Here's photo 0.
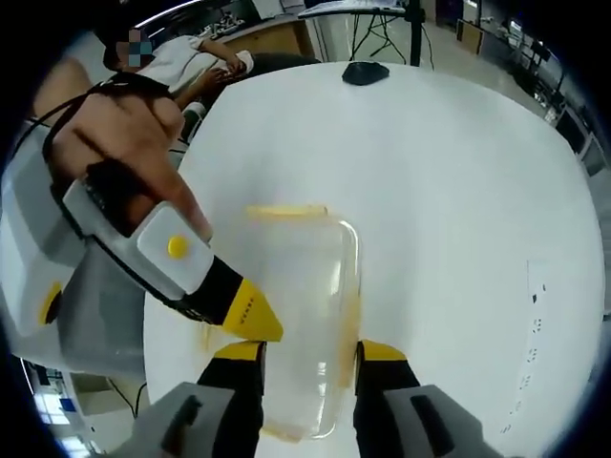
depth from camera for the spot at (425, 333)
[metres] It's roughly 0.161m from the lens.
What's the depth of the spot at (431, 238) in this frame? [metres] 0.186m or so.
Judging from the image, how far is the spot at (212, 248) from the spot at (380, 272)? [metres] Around 0.205m, point to point.
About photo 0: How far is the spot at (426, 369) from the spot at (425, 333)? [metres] 0.041m
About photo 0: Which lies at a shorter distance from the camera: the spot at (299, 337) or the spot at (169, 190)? The spot at (169, 190) is nearer.
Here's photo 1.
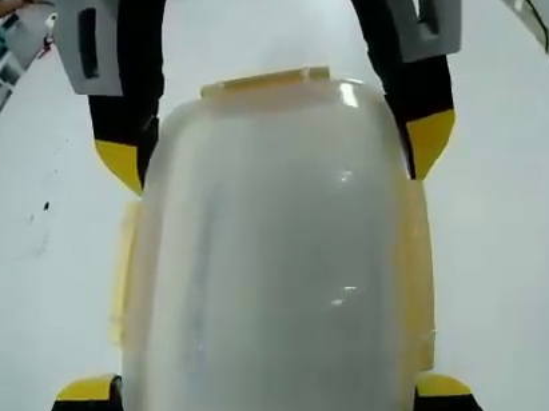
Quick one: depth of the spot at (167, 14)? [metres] I'd estimate 0.349m.
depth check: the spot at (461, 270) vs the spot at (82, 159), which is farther The spot at (82, 159) is the farther one.
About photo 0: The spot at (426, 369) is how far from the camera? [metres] 0.149m.
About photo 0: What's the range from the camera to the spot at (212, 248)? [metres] Approximately 0.243m.
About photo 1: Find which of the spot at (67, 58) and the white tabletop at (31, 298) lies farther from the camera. The white tabletop at (31, 298) is farther.
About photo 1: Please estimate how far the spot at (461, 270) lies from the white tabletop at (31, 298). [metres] They're about 0.376m apart.
